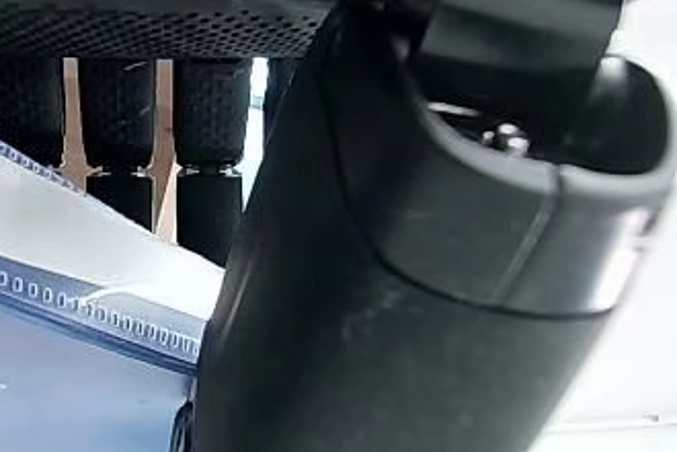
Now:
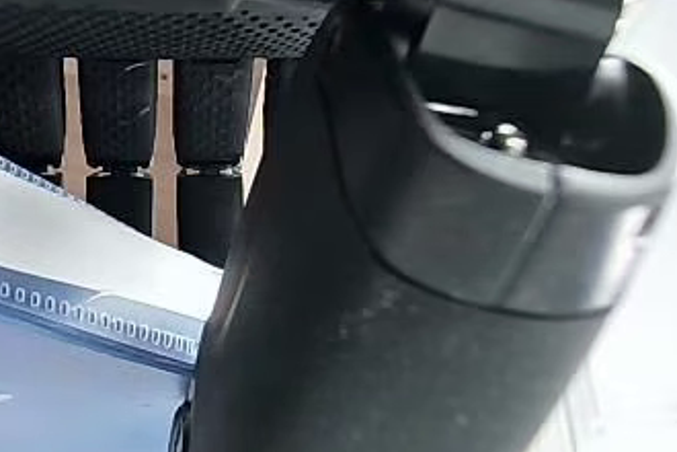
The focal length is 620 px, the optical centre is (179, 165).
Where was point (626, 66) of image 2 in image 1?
on the gripper
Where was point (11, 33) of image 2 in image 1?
on the gripper
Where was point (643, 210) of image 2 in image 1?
on the gripper
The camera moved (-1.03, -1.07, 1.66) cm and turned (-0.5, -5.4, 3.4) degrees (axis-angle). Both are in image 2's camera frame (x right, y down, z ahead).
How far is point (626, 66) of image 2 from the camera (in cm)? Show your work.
In image 1: it moves with the camera, so can't triangulate
Estimated depth ≈ 5.6 cm
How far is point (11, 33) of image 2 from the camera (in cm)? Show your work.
In image 1: it moves with the camera, so can't triangulate
Estimated depth ≈ 11.5 cm
